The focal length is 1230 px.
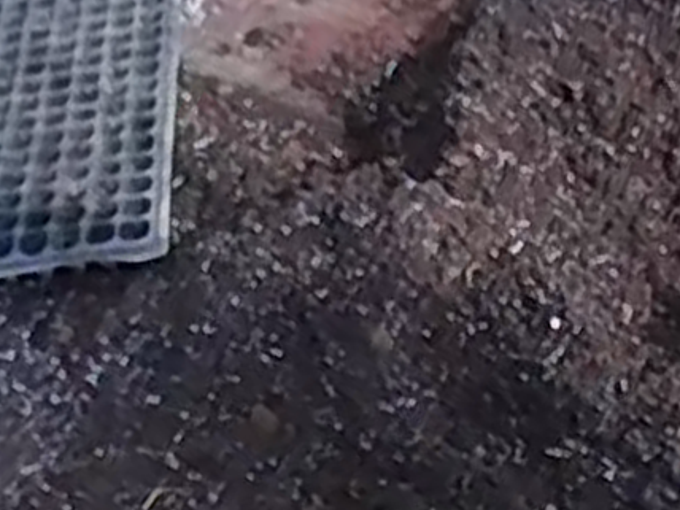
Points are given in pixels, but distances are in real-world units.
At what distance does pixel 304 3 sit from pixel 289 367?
1.678 ft

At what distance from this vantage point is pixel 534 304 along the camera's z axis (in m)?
0.79

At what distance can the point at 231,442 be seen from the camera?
2.768ft

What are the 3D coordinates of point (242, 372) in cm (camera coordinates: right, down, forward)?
(-6.8, 8.2, 86.2)

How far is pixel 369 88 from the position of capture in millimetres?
1126

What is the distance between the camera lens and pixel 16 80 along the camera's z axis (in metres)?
1.14

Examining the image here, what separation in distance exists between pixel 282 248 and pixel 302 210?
0.03 m

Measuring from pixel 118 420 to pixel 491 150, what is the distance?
13.39 inches

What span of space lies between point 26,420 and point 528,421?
372mm

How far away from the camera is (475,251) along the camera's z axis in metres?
0.82

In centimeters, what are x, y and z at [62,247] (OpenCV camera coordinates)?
(-21.0, -0.5, 96.3)

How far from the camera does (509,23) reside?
110.5cm

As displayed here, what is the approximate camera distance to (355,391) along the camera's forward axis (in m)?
0.82

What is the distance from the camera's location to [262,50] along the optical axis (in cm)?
119.8

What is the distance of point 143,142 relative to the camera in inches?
40.89

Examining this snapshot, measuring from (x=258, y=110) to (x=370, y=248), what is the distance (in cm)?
32.2

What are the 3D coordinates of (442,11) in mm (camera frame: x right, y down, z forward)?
(101, -235, 1221)

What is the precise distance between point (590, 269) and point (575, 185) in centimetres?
8.8
